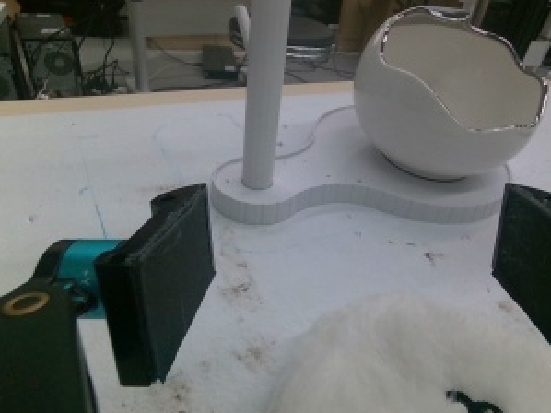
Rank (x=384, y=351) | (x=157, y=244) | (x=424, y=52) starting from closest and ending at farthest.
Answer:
(x=157, y=244) < (x=384, y=351) < (x=424, y=52)

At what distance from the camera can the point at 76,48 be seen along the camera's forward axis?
145.2 cm

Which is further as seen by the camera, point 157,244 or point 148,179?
point 148,179

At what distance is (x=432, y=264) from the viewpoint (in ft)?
0.774

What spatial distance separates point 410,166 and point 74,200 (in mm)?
218

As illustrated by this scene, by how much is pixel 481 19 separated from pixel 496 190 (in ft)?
7.996

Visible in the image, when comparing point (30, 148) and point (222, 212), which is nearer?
point (222, 212)

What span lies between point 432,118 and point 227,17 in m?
1.769

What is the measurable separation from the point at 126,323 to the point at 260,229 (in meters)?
0.177

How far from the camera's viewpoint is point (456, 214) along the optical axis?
268mm

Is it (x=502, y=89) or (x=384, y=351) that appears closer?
(x=384, y=351)

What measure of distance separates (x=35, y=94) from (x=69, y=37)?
22.5cm

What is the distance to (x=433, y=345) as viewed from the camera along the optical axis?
180mm

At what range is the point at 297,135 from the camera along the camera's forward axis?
1.119 ft

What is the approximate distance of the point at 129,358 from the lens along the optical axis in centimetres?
7.4

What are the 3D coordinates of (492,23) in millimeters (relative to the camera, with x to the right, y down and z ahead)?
(1376, -1163, 2378)

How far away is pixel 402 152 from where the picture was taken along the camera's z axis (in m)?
0.266

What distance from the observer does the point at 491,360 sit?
0.560ft

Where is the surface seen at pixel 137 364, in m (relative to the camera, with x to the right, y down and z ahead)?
(-0.024, 0.028, 0.074)

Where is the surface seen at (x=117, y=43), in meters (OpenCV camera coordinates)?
(-0.834, -0.869, 2.219)

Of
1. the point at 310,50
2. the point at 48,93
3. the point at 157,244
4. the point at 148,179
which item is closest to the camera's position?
the point at 157,244

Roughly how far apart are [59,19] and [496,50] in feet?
5.401

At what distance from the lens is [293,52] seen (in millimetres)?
1052
